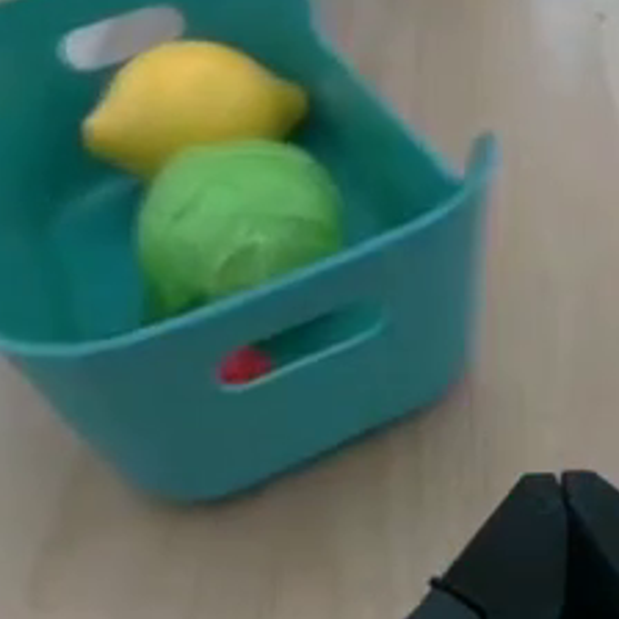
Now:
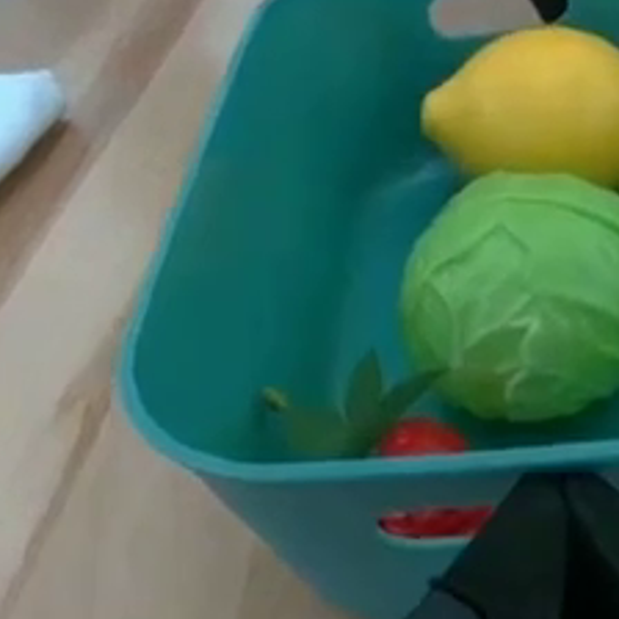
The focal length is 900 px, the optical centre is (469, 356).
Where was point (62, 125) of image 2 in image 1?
out of view
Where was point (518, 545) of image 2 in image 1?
on the gripper
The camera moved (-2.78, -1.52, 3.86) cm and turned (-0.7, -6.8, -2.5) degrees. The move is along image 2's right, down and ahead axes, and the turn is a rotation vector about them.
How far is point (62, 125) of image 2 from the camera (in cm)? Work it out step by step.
Same point in image 1: out of view, so can't triangulate
Depth by eye ~ 31.1 cm
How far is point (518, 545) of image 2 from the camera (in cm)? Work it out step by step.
Same point in image 1: it moves with the camera, so can't triangulate
Depth by eye ~ 8.1 cm
